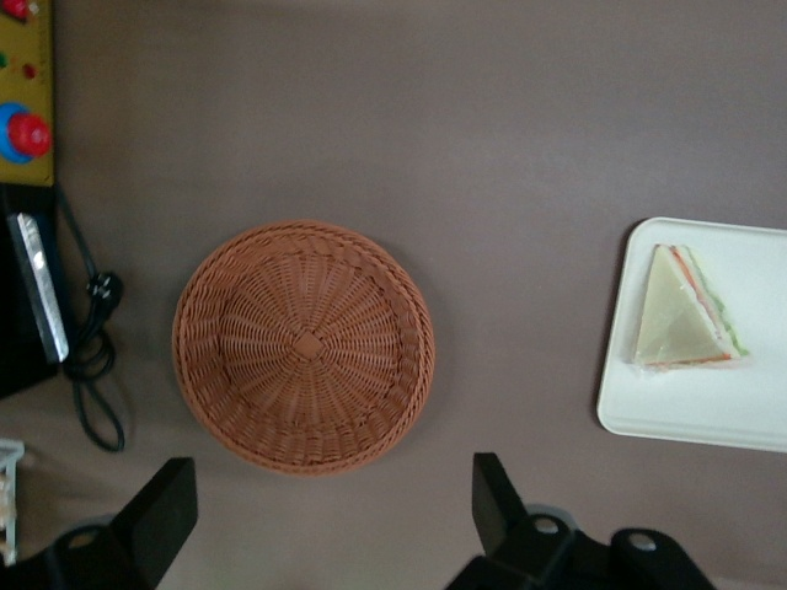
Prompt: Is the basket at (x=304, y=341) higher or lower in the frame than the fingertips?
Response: higher

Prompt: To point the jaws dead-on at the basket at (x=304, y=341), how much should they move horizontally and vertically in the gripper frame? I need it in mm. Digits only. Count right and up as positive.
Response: -96, -62

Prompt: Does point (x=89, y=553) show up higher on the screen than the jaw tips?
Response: no

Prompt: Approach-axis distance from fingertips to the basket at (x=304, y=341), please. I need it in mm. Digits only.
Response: 401

